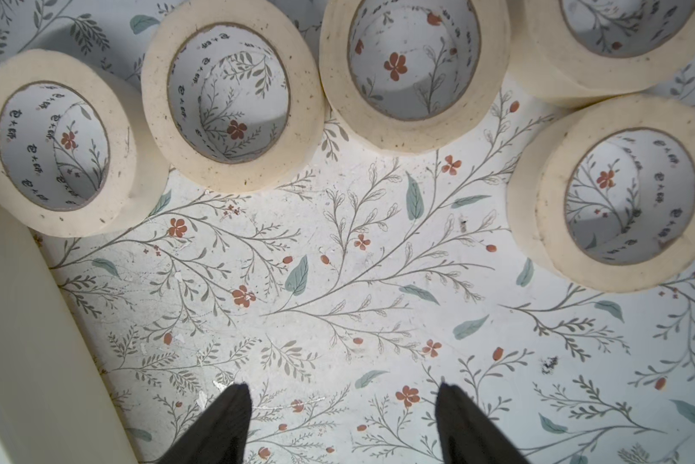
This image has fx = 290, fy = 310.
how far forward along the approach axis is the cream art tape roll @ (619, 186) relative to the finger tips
Moving straight along its axis, the tool tip reaches the level of the cream art tape roll @ (619, 186) after 15.2cm.
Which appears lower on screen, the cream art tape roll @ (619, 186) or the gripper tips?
In the photo, the gripper tips appear lower than the cream art tape roll @ (619, 186).
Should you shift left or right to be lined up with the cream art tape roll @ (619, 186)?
Measured against the claw, the cream art tape roll @ (619, 186) lies right.
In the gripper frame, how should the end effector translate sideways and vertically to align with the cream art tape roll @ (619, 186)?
In the tool frame, pointing the fingers straight at the cream art tape roll @ (619, 186) calls for a shift of 20.7cm to the right and 2.2cm up.
